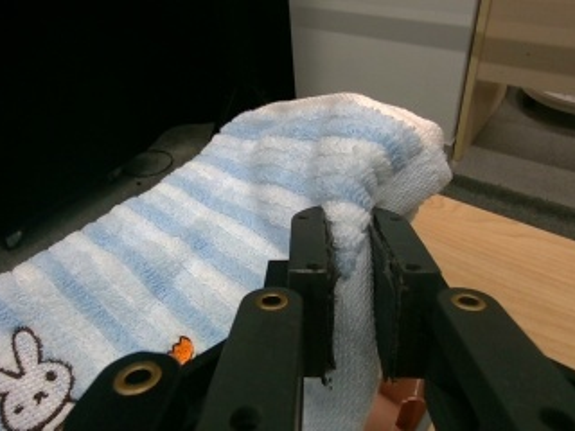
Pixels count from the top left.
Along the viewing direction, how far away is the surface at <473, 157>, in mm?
It's about 1416mm away.

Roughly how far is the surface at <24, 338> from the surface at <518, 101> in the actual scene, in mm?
1993mm

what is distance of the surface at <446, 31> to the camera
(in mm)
About 1156mm.

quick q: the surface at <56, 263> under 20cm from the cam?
yes

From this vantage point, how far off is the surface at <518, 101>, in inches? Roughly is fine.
66in from the camera.

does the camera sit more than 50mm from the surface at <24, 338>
yes

